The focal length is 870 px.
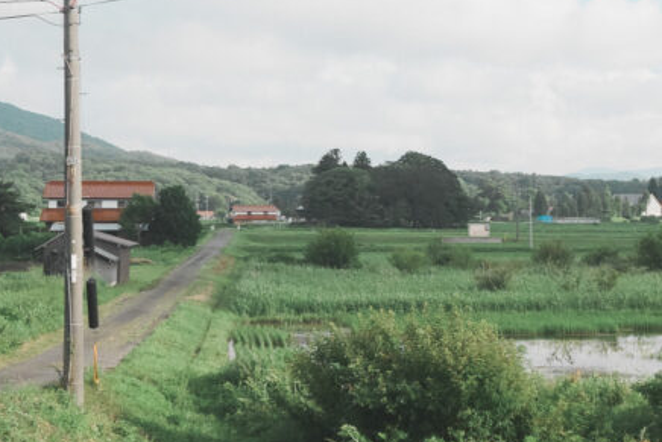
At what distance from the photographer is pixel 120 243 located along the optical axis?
2046 inches

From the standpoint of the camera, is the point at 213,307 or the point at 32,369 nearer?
the point at 32,369

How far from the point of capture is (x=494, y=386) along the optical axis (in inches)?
725

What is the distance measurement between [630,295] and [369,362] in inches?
1210

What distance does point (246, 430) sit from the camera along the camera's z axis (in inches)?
834

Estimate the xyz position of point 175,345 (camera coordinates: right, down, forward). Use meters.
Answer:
(-5.14, 4.12, 31.23)

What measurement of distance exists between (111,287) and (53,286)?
122 inches

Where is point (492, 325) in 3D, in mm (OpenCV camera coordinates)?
(3611, 2294, 19255)

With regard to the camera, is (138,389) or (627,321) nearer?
(138,389)

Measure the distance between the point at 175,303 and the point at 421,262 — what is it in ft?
87.0

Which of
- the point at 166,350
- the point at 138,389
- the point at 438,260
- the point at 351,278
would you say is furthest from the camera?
the point at 438,260

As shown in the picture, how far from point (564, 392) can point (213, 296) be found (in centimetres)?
2977

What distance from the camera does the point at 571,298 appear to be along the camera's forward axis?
4571 cm

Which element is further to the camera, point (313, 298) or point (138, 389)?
point (313, 298)

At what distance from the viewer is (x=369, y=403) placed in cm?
1823

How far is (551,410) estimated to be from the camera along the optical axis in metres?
19.9

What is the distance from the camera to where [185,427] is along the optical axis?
20.2m

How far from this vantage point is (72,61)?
18.0 metres

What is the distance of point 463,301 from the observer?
4516cm

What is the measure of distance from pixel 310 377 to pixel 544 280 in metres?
36.9

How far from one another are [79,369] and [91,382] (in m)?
2.48

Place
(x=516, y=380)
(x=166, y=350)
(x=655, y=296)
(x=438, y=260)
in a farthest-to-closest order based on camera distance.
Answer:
1. (x=438, y=260)
2. (x=655, y=296)
3. (x=166, y=350)
4. (x=516, y=380)

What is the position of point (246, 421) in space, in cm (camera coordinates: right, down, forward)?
(-186, 461, 2150)
